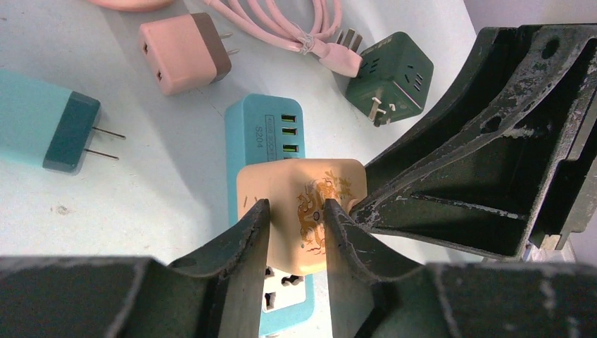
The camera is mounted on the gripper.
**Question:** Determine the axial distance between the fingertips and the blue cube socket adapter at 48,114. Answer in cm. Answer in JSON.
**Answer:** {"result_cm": 3.1}

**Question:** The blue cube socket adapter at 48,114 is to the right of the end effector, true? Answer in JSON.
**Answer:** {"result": false}

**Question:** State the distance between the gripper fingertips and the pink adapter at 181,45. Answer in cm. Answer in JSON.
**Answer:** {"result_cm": 12.2}

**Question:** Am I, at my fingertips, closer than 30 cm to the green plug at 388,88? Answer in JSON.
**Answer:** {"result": true}

